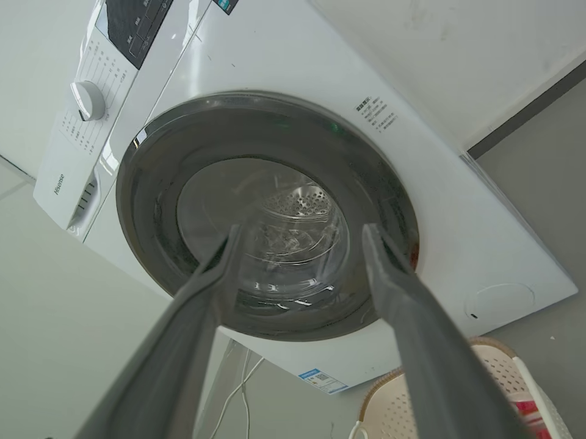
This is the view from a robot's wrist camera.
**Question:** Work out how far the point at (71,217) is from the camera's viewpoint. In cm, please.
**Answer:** Roughly 58.3 centimeters.

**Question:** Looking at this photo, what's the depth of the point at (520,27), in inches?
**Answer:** The point at (520,27) sits about 29.5 inches away.

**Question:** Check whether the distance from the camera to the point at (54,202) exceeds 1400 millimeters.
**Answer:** no

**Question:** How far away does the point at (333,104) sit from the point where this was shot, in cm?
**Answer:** I'd estimate 37.8 centimeters.

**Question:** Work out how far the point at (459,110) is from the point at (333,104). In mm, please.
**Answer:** 704 millimeters or so.

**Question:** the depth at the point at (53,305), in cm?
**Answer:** The depth is 103.8 centimeters.

